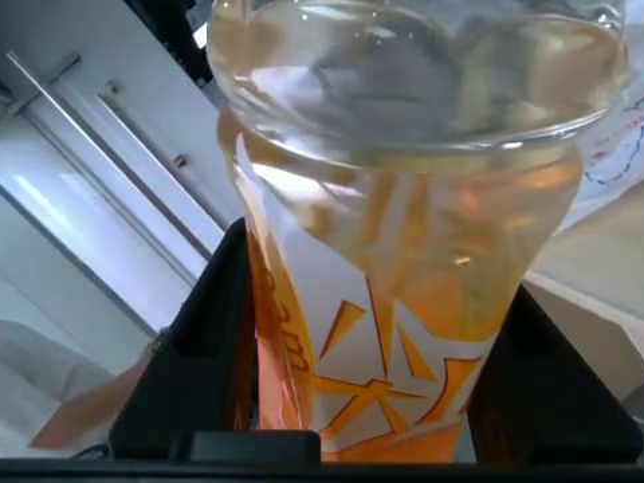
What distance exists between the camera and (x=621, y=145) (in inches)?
14.62

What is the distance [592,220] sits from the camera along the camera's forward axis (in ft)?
1.25

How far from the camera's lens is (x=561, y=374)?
3.03 inches

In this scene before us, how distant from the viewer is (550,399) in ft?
0.24

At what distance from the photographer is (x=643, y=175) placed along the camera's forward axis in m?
0.35

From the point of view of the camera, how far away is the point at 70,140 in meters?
2.98

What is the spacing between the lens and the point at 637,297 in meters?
0.29

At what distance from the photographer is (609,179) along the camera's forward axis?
0.37 metres

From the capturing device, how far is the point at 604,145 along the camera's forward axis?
17.67 inches
